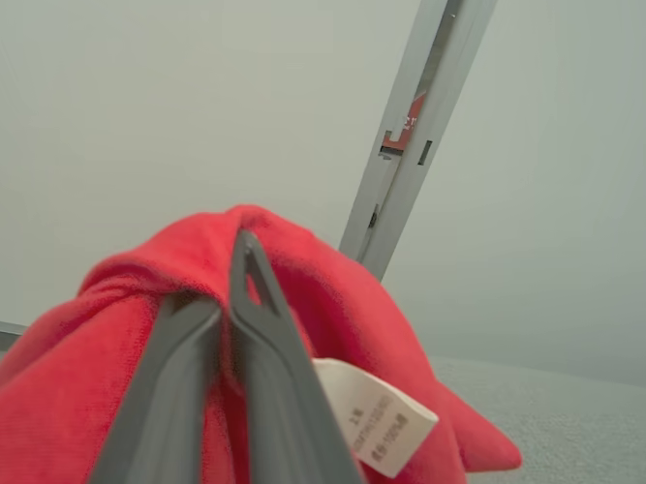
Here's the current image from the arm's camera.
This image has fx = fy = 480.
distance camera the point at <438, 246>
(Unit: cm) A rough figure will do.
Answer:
That's 75 centimetres.
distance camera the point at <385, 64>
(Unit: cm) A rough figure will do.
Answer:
That's 62 centimetres.
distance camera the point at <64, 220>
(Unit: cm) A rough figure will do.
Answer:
That's 63 centimetres.
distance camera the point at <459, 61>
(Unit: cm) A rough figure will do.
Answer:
That's 63 centimetres.
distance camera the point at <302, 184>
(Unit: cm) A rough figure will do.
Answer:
That's 67 centimetres.
